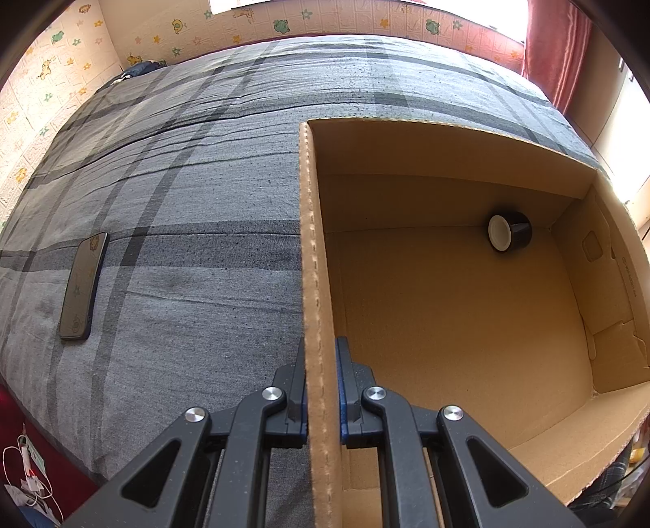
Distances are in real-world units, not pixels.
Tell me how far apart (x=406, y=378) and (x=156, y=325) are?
0.216 m

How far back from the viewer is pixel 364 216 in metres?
0.200

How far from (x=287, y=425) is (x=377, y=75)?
0.582 meters

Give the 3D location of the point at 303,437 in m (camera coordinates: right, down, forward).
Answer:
(-0.005, 0.047, 0.064)

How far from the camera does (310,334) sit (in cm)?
7.3

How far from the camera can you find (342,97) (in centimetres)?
33.6

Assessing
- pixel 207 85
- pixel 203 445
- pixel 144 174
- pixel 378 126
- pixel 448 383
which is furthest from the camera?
pixel 207 85

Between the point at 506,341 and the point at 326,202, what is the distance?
19.0cm

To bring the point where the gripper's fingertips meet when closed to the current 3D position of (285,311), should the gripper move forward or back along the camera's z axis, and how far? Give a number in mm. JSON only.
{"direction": "forward", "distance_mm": 62}

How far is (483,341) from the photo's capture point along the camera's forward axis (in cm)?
16.8

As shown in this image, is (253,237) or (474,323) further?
(253,237)

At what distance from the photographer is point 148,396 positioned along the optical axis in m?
0.162

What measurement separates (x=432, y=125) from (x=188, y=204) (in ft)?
0.851

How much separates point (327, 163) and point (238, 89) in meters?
0.458

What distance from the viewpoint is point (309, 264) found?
83mm

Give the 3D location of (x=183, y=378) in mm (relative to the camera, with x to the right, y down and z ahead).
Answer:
(-111, 79, 170)

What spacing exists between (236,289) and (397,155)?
0.160 metres

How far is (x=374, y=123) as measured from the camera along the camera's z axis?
0.399ft

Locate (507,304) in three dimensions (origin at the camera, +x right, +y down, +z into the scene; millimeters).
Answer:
(167, 21, 178)

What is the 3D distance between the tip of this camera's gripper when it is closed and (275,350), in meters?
0.062

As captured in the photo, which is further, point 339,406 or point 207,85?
point 207,85

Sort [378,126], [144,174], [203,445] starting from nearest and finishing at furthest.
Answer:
[203,445], [378,126], [144,174]

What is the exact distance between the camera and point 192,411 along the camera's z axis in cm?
6.6

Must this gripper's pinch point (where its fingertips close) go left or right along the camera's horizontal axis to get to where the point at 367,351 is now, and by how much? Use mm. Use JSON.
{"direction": "right", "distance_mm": 34}

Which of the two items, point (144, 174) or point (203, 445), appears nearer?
point (203, 445)

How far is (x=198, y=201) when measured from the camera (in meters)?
0.253

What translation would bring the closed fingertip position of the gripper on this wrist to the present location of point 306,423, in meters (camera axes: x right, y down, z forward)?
(-0.004, 0.010, -0.061)
